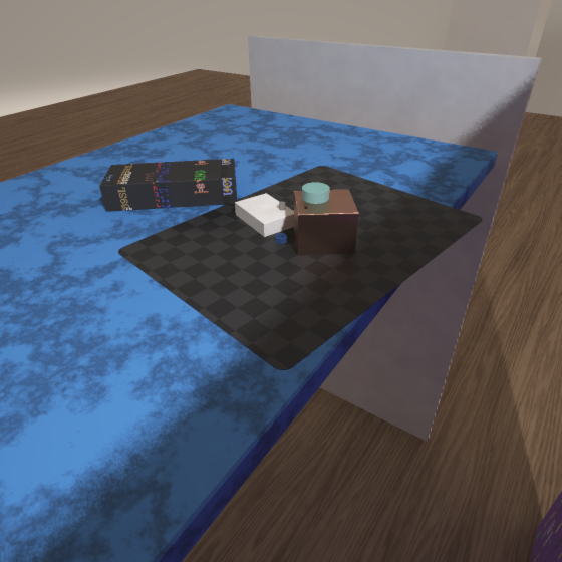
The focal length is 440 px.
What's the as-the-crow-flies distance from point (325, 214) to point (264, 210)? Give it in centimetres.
Roughly 10.4 centimetres.
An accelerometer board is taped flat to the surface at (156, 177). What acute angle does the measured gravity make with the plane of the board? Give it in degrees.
Roughly 89°.
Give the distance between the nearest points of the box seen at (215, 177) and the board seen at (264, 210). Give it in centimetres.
Roughly 2.6 centimetres.
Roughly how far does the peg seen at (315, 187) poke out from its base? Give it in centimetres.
Roughly 1.2 centimetres.
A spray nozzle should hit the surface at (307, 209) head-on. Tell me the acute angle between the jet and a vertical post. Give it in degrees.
Roughly 1°.
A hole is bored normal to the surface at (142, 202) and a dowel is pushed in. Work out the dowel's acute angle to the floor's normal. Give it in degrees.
Roughly 90°.
